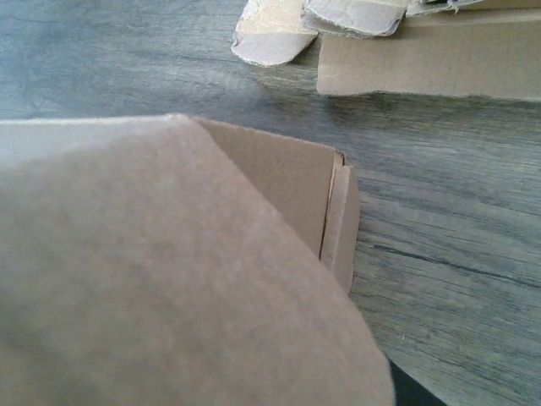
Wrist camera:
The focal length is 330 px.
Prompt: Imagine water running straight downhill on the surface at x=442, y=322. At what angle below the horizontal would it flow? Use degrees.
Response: 0°

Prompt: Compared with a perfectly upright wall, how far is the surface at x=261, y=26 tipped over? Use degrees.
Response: 84°

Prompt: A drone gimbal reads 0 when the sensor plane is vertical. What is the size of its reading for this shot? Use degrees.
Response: 63°

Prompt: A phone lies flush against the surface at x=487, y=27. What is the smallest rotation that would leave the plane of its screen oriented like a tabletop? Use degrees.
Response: 5°

